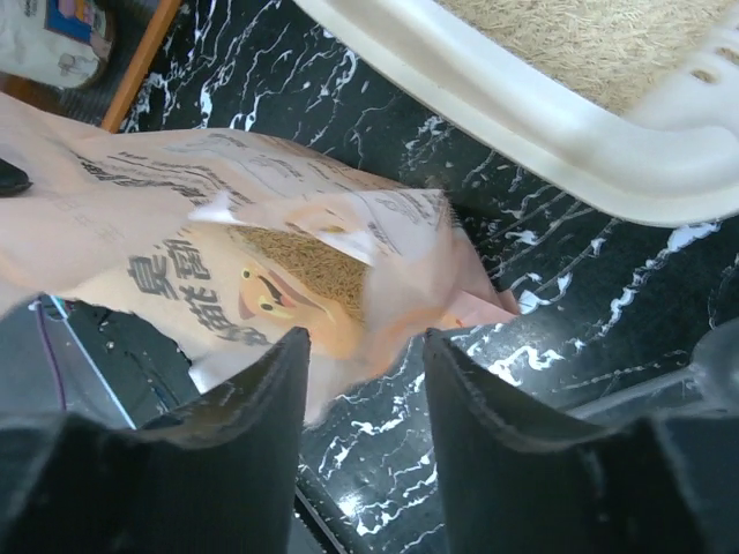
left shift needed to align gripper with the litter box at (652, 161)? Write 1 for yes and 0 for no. 0
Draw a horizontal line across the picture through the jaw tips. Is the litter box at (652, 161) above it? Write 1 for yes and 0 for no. 1
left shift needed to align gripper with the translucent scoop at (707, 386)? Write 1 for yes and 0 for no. 0
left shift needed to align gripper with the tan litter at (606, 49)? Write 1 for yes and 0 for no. 0
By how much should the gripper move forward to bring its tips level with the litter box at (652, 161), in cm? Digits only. 9.4
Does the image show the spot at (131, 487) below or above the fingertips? below
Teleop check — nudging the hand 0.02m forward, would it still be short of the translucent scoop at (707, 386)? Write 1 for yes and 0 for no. 1
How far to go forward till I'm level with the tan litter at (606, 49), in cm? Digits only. 22.1
